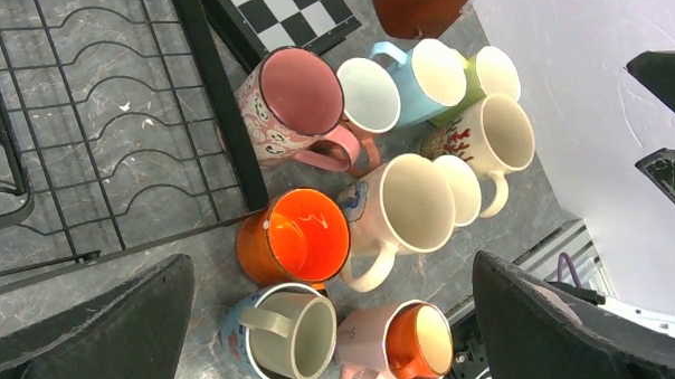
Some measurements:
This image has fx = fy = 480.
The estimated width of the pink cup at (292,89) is 9.2 centimetres.
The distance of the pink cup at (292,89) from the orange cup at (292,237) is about 14.6 centimetres.
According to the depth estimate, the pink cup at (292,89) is 42.5 centimetres from the camera.
